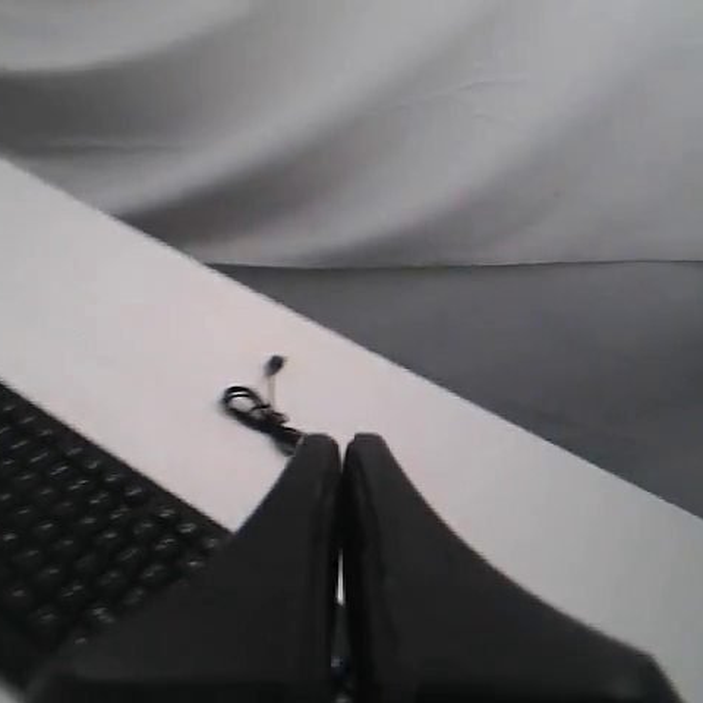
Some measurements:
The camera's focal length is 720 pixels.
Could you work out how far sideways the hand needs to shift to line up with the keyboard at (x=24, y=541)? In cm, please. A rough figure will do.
Left by 18 cm.
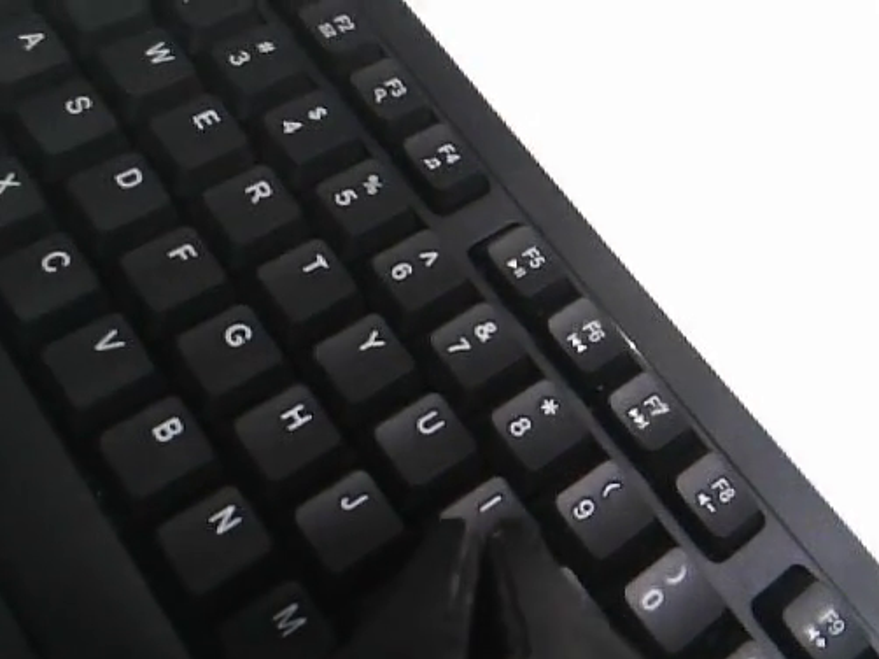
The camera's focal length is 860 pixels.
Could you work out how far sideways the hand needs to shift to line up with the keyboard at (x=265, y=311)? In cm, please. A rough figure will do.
Left by 4 cm.
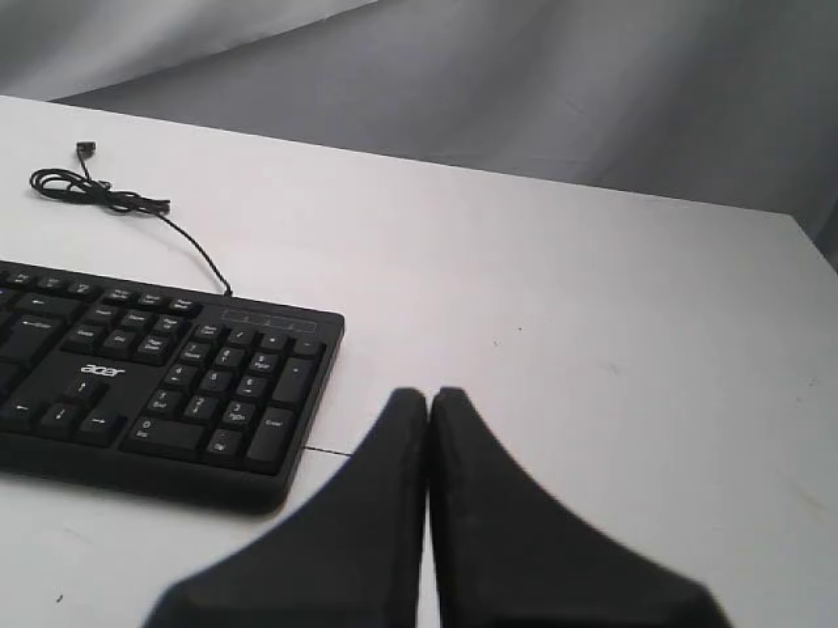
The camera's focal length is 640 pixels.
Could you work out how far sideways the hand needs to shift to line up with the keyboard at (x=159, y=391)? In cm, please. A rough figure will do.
Left by 13 cm.
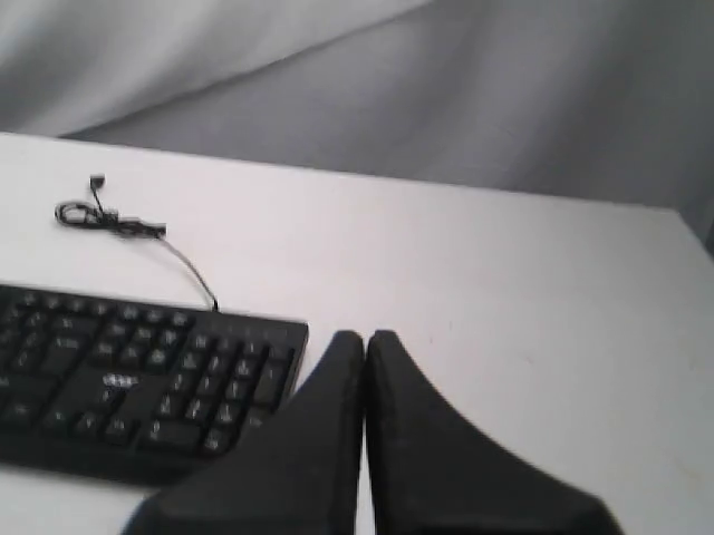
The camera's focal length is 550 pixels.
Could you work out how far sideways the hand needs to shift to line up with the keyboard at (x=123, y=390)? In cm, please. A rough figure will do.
Left by 15 cm.
